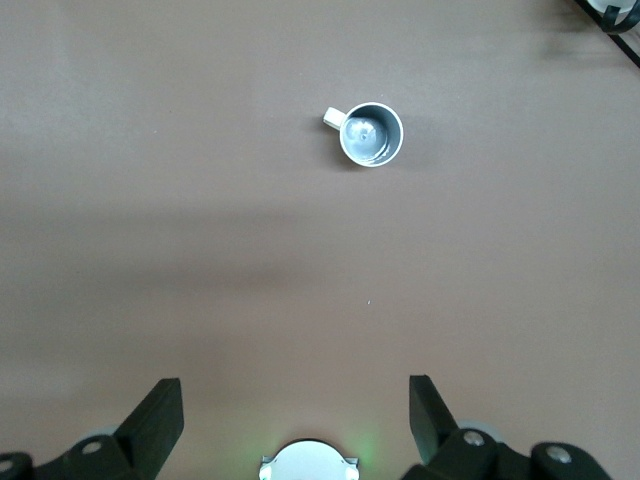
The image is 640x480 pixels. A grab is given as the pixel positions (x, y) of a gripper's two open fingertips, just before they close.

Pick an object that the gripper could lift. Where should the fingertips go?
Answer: [[327, 130], [383, 100]]

